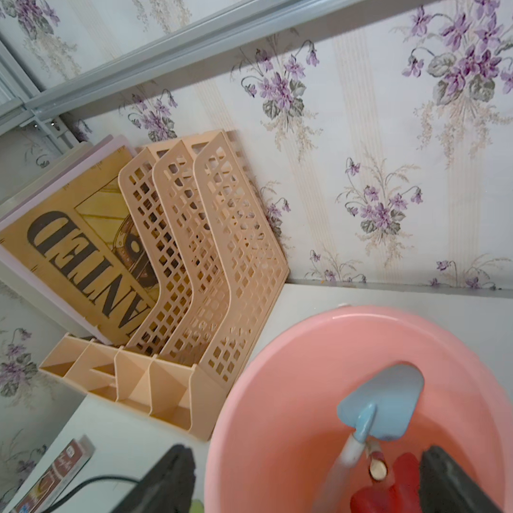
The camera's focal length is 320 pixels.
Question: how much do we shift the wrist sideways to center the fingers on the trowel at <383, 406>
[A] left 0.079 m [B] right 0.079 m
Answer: B

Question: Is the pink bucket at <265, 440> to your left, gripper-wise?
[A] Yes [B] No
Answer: A

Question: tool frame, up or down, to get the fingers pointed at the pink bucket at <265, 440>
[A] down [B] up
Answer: A

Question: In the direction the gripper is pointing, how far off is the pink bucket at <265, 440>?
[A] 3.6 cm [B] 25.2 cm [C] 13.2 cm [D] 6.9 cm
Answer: C

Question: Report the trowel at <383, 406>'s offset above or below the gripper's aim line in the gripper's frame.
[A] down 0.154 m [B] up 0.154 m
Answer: A

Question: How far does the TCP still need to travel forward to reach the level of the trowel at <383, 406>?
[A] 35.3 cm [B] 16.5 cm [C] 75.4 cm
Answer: B

